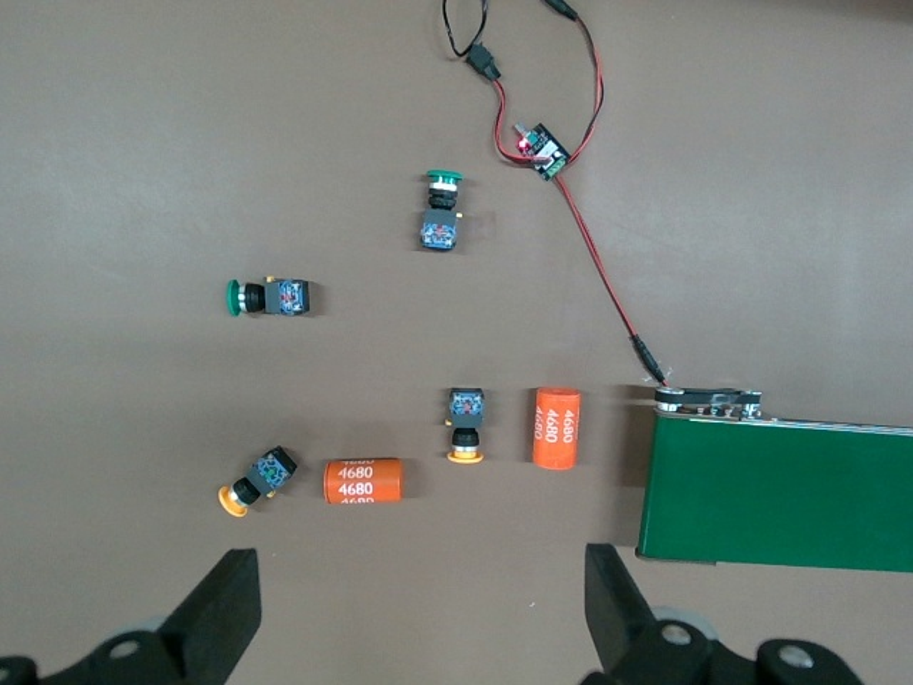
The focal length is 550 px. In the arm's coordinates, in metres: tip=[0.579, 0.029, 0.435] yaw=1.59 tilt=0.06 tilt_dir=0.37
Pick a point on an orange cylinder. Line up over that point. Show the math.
Orange cylinder: at (557, 427)
Spot straight below the gripper: (443, 347)
Gap right in the image ≈ 0.116 m
Gap up in the image ≈ -0.079 m
Image right, in the arm's axes = (cos(yaw), sin(yaw)) = (cos(1.59), sin(1.59)) = (-0.019, 1.000)
Image up, in the arm's axes = (-sin(yaw), cos(yaw)) = (-1.000, -0.019)
Move = gap right × image right + gap up × image up = 0.116 × (-0.019, 1.000) + (-0.079) × (-1.000, -0.019) = (0.077, 0.118) m
New position = tip + move = (0.579, 0.029) + (0.077, 0.118) = (0.656, 0.147) m
Length of the move = √(0.077² + 0.118²) = 0.141 m
Already lined up (within 0.02 m)? 0.141 ≥ 0.02, so no
